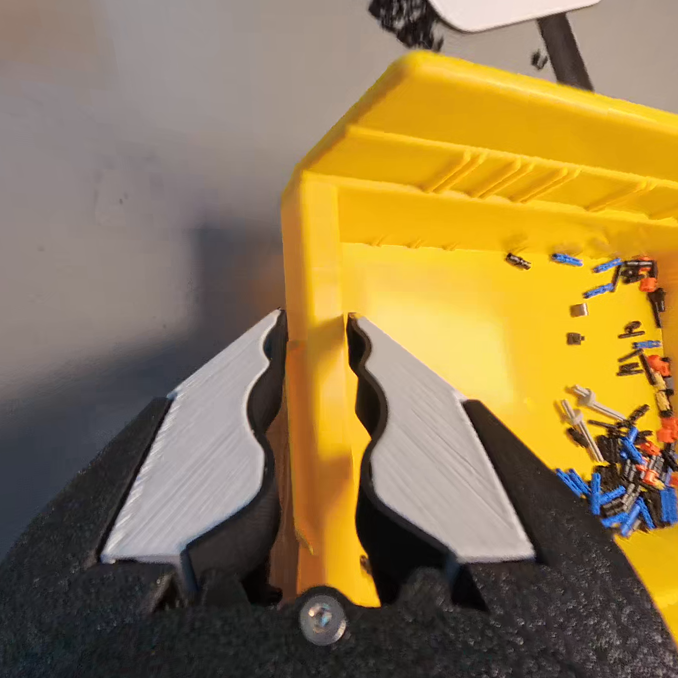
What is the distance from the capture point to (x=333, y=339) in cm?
14.3

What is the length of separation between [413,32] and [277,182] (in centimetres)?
12.3

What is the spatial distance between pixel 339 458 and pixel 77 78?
0.190 metres

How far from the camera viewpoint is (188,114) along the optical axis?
7.38 inches

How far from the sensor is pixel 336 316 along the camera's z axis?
145mm

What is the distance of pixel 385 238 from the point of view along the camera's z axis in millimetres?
202

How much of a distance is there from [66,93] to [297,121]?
10.1cm

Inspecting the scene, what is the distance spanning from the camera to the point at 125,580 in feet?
0.185

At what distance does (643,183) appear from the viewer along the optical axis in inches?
7.12

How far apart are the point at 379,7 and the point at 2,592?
287mm

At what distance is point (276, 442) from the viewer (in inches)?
7.33

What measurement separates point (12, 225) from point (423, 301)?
0.614 feet

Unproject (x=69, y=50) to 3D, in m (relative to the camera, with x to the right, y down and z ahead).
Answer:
(-0.113, -0.120, 0.171)

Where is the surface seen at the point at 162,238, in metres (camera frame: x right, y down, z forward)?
(-0.079, -0.045, 0.179)

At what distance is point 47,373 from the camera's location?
157 millimetres

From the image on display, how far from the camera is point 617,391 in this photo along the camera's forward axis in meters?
0.272

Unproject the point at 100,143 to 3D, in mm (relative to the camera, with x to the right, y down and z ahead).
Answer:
(-102, -83, 172)
